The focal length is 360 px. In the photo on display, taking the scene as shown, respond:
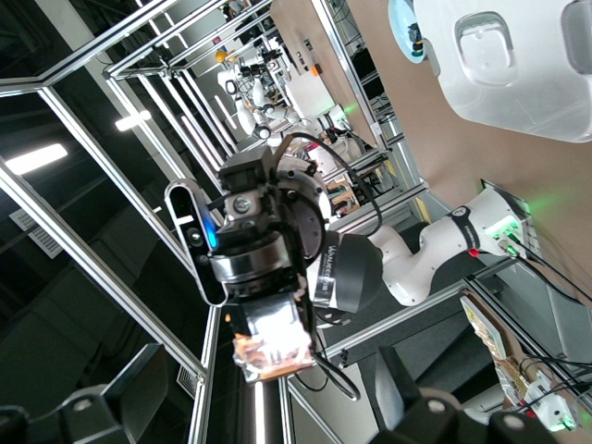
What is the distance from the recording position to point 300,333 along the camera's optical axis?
0.256m

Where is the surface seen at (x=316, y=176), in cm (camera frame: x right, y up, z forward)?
(1.9, 4.9, 37.0)

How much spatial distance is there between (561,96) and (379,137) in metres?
1.947

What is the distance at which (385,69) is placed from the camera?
1.405 metres

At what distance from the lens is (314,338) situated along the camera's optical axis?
27.4cm

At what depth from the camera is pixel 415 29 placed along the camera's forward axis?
94.8cm

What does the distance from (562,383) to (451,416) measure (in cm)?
163.4

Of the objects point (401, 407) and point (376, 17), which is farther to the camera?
point (376, 17)

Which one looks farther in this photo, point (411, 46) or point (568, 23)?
point (411, 46)

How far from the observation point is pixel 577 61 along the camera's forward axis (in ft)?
1.110

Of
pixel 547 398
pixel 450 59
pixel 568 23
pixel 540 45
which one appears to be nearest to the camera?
pixel 568 23

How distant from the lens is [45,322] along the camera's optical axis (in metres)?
2.604

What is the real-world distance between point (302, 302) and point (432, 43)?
1.735 feet

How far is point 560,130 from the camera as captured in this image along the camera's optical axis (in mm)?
412

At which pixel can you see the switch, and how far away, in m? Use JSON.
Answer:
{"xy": [274, 348], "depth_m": 0.261}

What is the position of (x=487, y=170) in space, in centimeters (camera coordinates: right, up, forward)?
(53.6, 14.9, 100.5)

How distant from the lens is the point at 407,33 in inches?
39.76

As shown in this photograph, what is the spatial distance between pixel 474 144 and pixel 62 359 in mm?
3003
